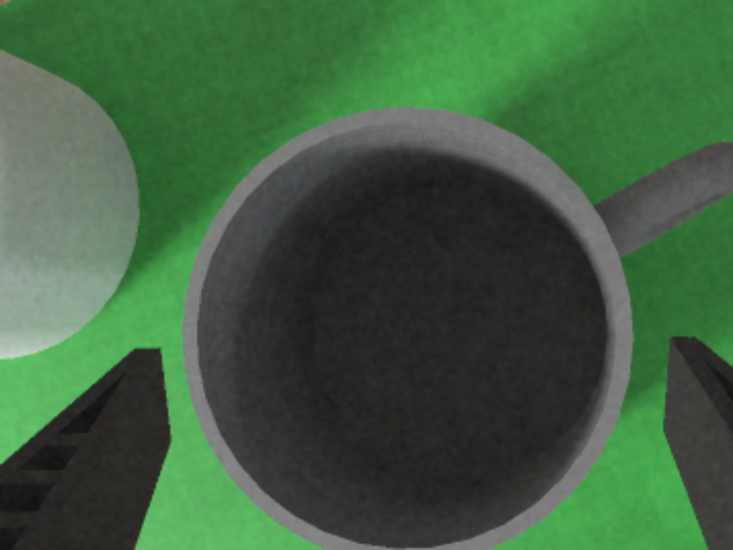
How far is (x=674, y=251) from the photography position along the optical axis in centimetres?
27.9

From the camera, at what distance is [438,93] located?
29.4cm

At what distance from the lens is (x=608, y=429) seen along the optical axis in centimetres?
19.0

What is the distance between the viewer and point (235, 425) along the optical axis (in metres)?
0.215

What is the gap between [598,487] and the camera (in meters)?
0.280

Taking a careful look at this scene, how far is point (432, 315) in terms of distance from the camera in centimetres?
28.7

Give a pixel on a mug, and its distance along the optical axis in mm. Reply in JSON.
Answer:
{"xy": [421, 329], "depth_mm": 288}
